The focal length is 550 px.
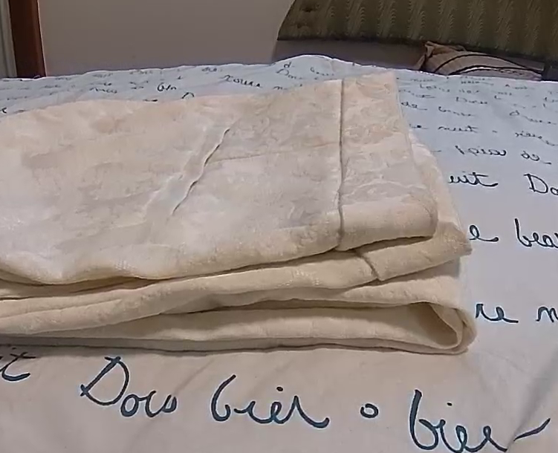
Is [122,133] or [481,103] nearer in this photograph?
[122,133]

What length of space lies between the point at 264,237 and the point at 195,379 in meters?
0.052

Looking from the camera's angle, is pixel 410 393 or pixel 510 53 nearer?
pixel 410 393

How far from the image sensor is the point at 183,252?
0.608 ft

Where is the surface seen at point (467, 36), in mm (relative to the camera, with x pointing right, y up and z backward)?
(489, 524, -1371)

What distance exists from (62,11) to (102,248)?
160.8 centimetres

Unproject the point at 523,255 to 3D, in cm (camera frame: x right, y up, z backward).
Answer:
(11.4, -1.0, -24.5)

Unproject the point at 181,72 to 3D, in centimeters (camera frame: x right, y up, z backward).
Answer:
(-12.3, 20.1, -69.0)

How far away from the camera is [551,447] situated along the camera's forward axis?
13.9cm

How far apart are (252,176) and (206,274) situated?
80mm

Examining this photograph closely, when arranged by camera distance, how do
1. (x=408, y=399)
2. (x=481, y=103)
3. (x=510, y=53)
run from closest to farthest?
(x=408, y=399) → (x=481, y=103) → (x=510, y=53)

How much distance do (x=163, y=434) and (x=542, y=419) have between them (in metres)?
0.115

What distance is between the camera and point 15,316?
0.172m

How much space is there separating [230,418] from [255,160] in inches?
5.63

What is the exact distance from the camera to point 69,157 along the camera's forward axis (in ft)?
0.957

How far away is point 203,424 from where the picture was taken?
6.05 inches

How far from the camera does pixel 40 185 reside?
0.267 meters

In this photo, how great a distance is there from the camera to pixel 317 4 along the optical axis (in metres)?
1.400

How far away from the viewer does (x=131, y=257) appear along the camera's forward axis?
184mm

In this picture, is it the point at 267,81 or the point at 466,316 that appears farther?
the point at 267,81

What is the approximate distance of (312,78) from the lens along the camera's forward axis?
2.055 feet

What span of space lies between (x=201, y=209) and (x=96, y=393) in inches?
3.40

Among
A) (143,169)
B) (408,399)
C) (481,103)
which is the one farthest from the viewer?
(481,103)
